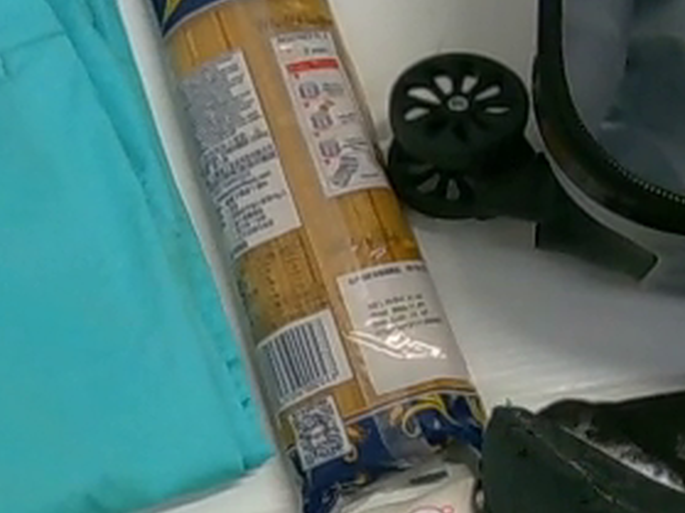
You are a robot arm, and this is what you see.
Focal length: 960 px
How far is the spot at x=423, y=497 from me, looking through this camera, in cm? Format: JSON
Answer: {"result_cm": 34.3}
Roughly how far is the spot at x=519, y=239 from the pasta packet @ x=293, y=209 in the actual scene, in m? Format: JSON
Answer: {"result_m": 0.093}
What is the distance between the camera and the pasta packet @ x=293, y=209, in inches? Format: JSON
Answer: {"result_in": 14.9}
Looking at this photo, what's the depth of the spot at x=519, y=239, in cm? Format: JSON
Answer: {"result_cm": 39.8}
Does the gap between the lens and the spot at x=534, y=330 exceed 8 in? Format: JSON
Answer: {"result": true}
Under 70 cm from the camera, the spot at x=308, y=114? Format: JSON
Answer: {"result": true}
